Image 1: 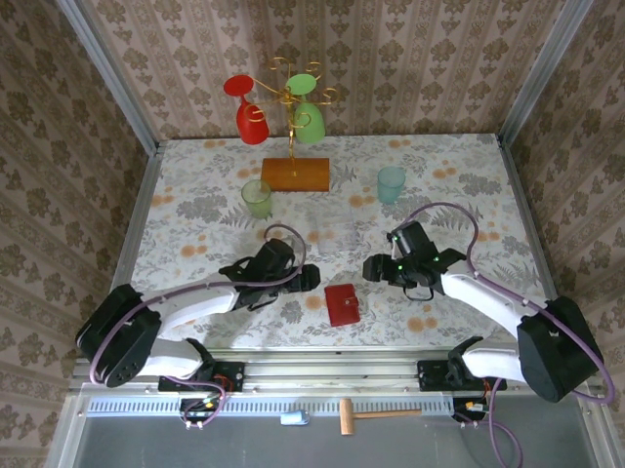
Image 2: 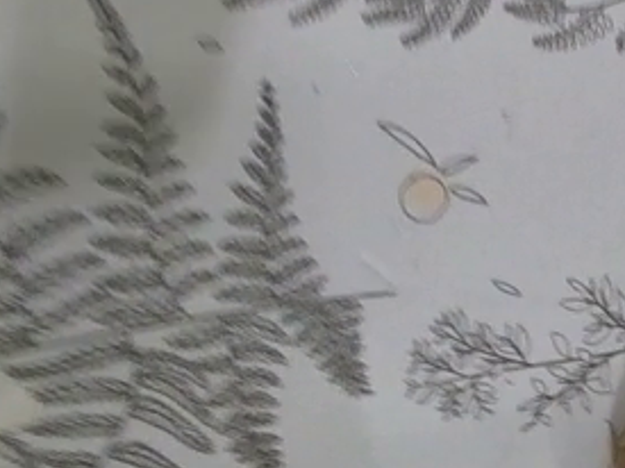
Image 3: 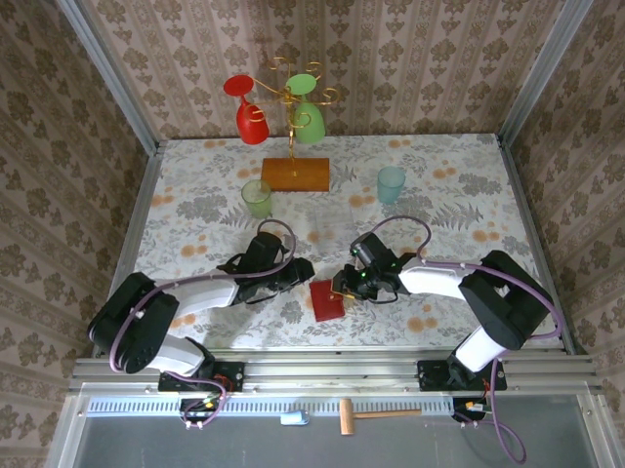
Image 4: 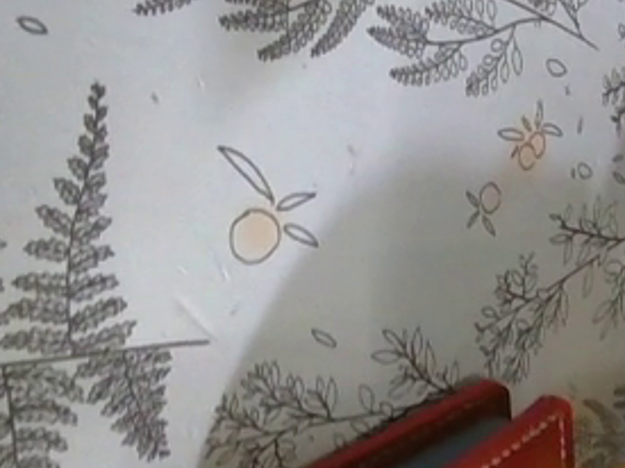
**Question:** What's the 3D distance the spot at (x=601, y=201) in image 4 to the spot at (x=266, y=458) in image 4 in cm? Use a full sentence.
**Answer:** distance from the spot at (x=601, y=201) in image 4 to the spot at (x=266, y=458) in image 4 is roughly 9.4 centimetres

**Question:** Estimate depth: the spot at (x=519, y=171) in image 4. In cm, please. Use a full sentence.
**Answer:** From the look of it, the spot at (x=519, y=171) in image 4 is 16.5 centimetres from the camera.

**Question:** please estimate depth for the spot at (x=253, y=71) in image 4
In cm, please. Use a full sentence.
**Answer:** The spot at (x=253, y=71) in image 4 is at a depth of 12.5 centimetres.

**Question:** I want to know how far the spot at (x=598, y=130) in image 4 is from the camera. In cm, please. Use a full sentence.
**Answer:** The spot at (x=598, y=130) in image 4 sits 18.1 centimetres from the camera.

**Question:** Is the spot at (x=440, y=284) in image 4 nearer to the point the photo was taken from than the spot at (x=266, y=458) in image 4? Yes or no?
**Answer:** no

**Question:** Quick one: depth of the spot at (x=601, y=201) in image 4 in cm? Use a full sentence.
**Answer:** The distance between the camera and the spot at (x=601, y=201) in image 4 comes out to 18.5 centimetres.

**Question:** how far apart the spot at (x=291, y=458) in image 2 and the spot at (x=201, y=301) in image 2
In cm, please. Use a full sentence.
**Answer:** In the real scene, the spot at (x=291, y=458) in image 2 and the spot at (x=201, y=301) in image 2 are separated by 2.7 centimetres, point to point.

